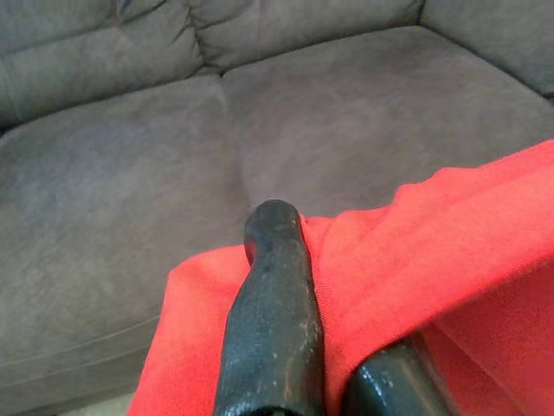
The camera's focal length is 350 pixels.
Which of the red fabric @ (450,251) and the spot at pixel (16,100) is at the greater distance from the camera? Answer: the spot at pixel (16,100)
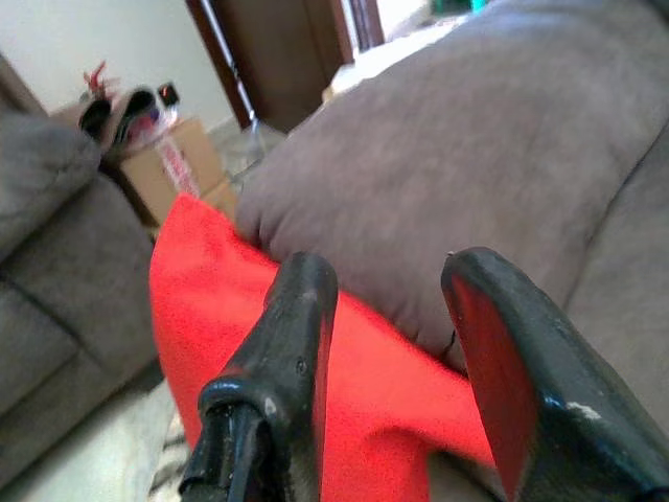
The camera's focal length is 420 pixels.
Which of the pillow @ (346,386) and the spot at pixel (598,279) is at the greater distance from the camera? Answer: the spot at pixel (598,279)
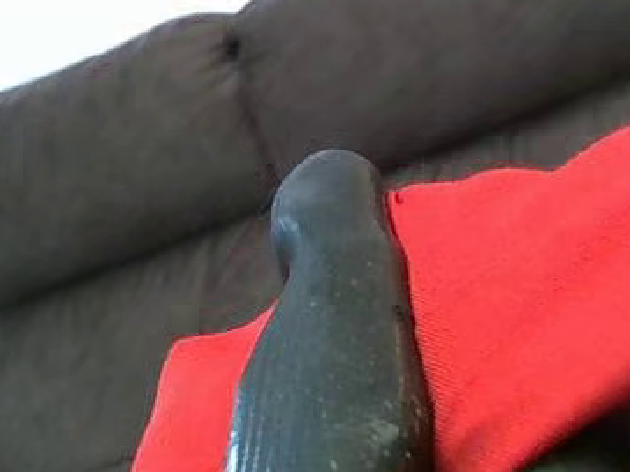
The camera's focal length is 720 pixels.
Which of the red pillow @ (606,286) and the spot at pixel (132,110) is at the greater distance from the camera? Answer: the spot at pixel (132,110)
